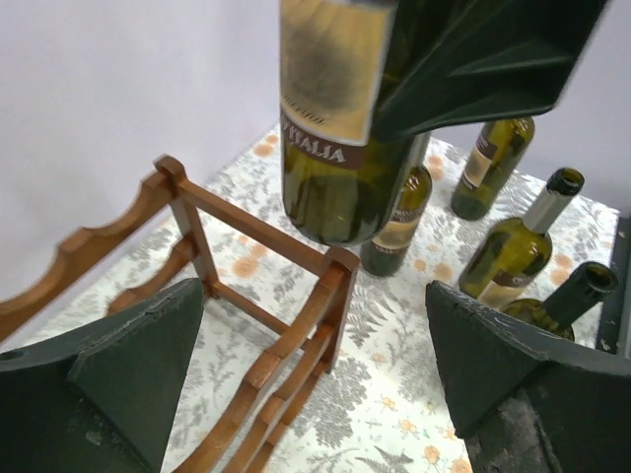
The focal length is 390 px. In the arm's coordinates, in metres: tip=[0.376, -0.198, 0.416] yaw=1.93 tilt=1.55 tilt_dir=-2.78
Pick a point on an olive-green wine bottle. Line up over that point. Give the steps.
Olive-green wine bottle: at (514, 253)
Where the gripper would land: (305, 466)
Gap right in the image ≈ 0.230 m
Gap up in the image ≈ 0.183 m
Image right, in the arm's axes = (cos(yaw), sin(yaw)) = (cos(1.93), sin(1.93)) = (-0.352, 0.936)
Image up, in the arm's axes = (-sin(yaw), cos(yaw)) = (-0.936, -0.352)
Move = gap right · image right + gap up · image up = 0.230 · (-0.352, 0.936) + 0.183 · (-0.936, -0.352) = (-0.252, 0.151) m
New position = tip + move = (0.376, -0.198) + (-0.252, 0.151) = (0.124, -0.047) m
Distance to move = √((-0.252)² + 0.151²) = 0.294 m
Lined up before moving (within 0.02 m)? 0.294 ≥ 0.02, so no
